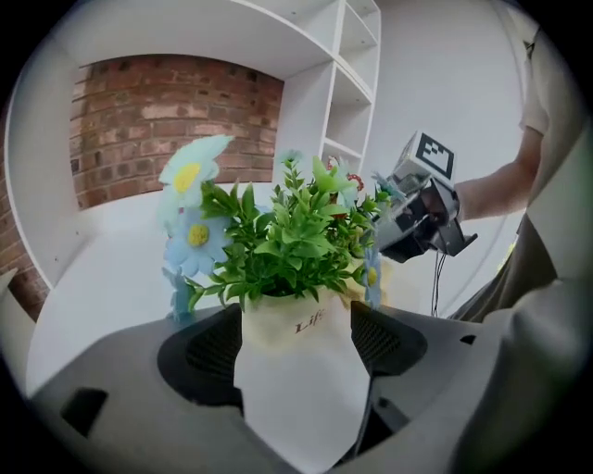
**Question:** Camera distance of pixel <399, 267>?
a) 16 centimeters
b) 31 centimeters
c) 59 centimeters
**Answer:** b

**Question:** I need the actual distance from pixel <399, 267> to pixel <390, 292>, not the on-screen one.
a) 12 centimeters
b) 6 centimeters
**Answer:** a

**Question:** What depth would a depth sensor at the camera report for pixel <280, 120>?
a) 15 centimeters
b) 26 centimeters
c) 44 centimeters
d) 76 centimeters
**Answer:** c

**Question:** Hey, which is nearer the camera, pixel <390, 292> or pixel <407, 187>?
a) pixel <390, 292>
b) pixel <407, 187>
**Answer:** b

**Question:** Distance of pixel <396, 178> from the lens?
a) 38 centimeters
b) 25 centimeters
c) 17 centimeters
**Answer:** c

